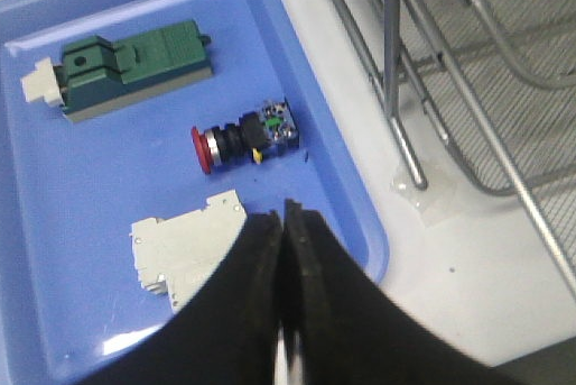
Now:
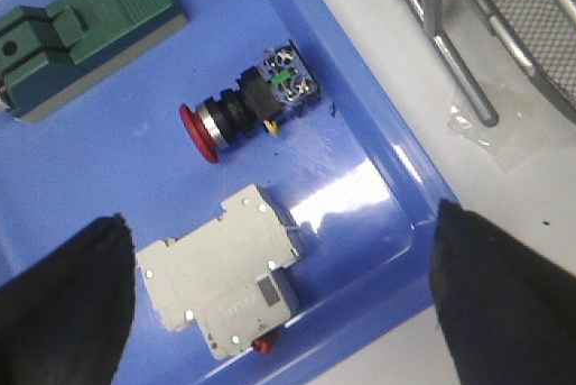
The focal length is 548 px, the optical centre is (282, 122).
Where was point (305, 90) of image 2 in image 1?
[288, 134]
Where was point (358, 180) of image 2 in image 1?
hidden
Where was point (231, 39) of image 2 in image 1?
[241, 93]
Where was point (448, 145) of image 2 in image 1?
[388, 200]
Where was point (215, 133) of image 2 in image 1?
[215, 151]
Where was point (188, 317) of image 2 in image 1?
[160, 278]
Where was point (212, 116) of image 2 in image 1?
[215, 138]
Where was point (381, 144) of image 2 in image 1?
[337, 185]
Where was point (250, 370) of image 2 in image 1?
hidden
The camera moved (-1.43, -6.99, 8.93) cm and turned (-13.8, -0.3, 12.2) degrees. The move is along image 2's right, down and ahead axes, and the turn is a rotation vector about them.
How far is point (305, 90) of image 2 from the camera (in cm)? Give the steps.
Match in image 1: (288, 134)
Lens distortion: small
Corrected for the turn = (288, 134) rotated by (13.8, 0.3, -12.2) degrees = (279, -1)
Parallax in y = -1 − 90 = -91 px
Pixels from centre = -1 − 122 = -123 px
Depth = (focal length × move down − pixels from centre × move ahead) ÷ parallax = (548 × (-6.99) − (-123) × 8.93) ÷ (-91) = (-3830.52 − (-1098.39)) ÷ (-91) = -2732.13 ÷ (-91) = 30.0 cm
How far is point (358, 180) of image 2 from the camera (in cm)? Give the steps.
Match in image 1: hidden, so can't triangulate
Depth by eye ≈ 31.1 cm
